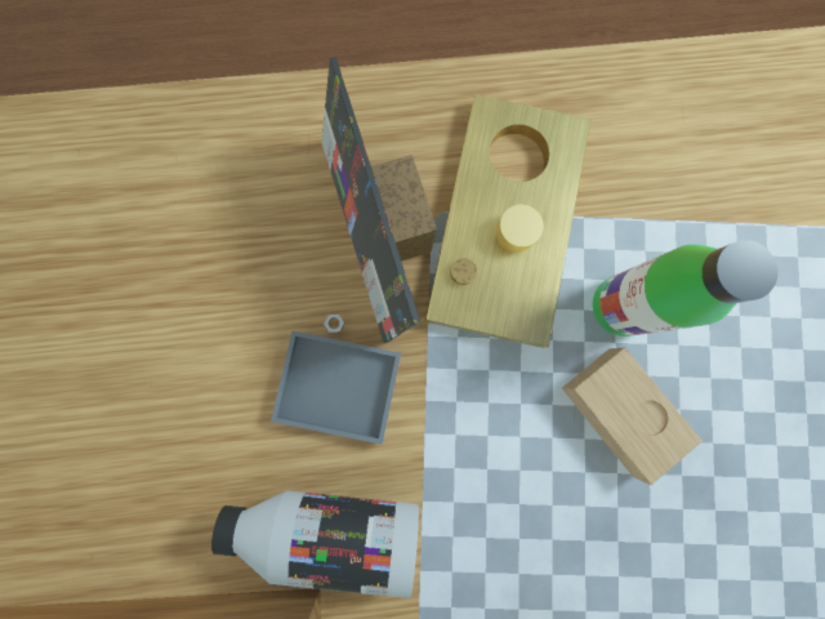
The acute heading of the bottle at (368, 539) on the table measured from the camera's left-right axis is 6°.
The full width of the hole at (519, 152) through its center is 5 cm.
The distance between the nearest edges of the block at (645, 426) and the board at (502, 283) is 3 cm.
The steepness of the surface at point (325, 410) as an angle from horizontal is 0°.
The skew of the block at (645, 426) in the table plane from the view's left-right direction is 52°.
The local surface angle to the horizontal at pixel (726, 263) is 1°.
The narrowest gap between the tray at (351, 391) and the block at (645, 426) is 12 cm.
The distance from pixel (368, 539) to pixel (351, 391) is 10 cm.
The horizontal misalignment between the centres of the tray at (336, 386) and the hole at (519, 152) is 22 cm.
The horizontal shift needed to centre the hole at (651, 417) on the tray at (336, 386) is 22 cm.
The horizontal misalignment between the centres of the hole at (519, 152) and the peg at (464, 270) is 10 cm.
